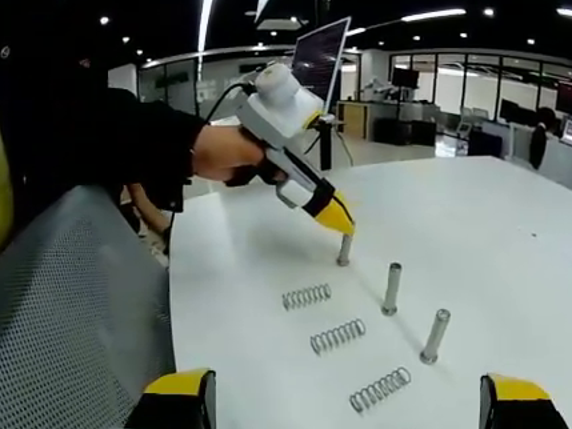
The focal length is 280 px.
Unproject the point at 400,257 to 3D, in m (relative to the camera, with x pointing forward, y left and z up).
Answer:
(0.352, -0.153, -0.056)

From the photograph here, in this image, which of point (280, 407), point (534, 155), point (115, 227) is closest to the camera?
point (280, 407)

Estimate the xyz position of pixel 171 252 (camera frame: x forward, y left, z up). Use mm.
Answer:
(427, 186, -54)

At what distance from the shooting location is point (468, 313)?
9.51 inches

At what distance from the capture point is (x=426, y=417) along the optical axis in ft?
0.50

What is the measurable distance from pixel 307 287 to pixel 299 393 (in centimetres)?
13.8

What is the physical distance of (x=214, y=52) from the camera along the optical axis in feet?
17.80

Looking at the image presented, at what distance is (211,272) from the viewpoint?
366mm

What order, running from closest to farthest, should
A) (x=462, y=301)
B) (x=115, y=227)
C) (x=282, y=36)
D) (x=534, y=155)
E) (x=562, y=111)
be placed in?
(x=462, y=301)
(x=115, y=227)
(x=534, y=155)
(x=562, y=111)
(x=282, y=36)

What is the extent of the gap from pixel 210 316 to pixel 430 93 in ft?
21.45

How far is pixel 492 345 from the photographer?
0.644 ft

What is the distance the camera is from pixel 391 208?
0.50 m

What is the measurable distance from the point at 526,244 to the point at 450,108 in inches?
238.62

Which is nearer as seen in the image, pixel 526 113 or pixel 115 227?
pixel 115 227

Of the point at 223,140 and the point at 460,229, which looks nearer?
the point at 223,140

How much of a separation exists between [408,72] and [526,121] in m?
2.28

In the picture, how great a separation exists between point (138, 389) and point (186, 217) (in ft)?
1.23

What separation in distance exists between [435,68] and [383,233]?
6377 mm

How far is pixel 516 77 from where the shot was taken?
3953 mm

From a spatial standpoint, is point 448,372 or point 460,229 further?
point 460,229

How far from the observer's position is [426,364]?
0.649 ft

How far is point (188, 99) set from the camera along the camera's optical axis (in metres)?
5.65

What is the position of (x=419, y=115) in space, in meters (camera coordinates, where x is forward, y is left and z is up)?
(4.731, -2.418, 1.982)
